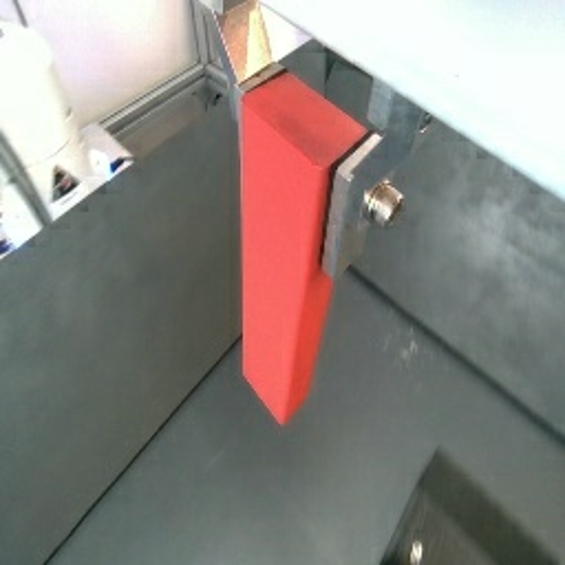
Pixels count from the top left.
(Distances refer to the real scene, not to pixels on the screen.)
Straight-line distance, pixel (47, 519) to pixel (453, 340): 0.49 m.
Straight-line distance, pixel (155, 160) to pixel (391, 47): 0.38 m.
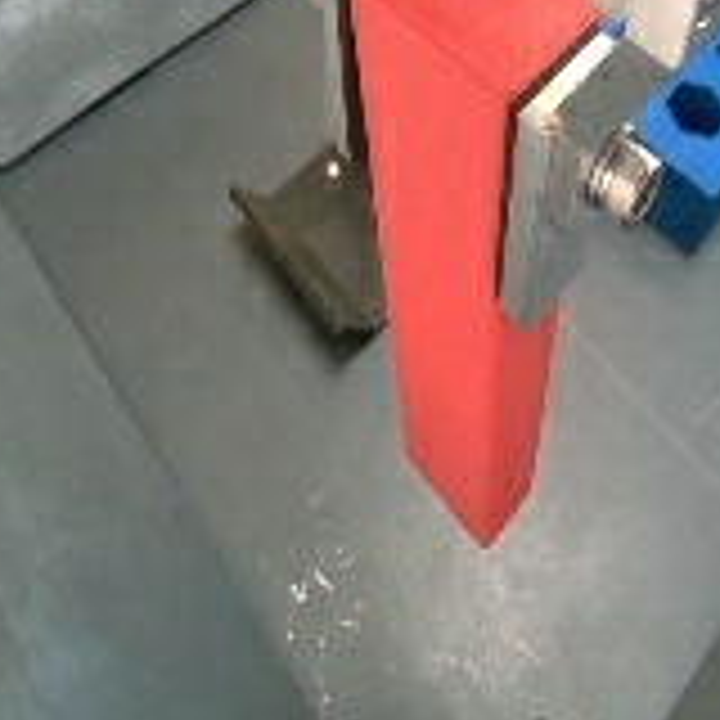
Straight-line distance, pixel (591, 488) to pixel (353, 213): 0.22 m.
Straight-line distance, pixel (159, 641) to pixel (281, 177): 0.28 m.
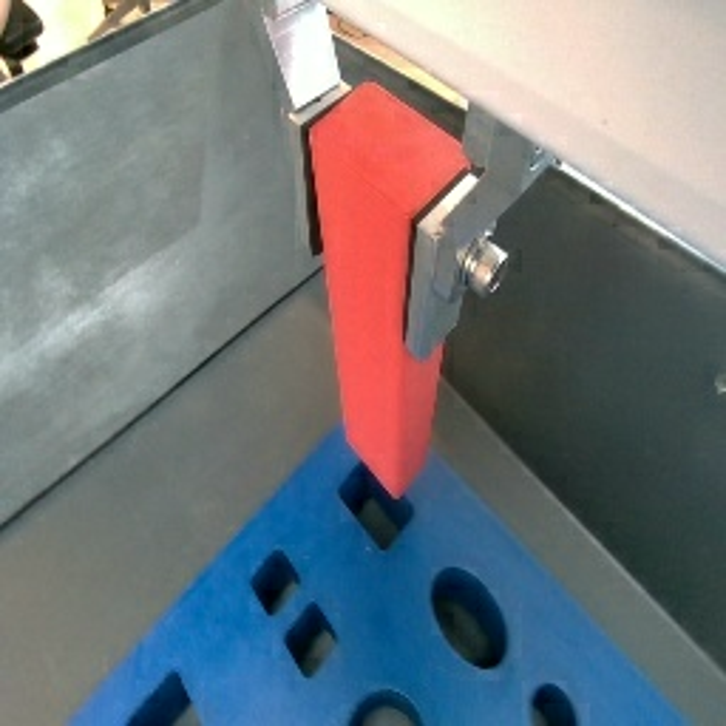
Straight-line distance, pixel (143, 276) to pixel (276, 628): 0.25 m.
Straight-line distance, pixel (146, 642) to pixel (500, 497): 0.24 m.
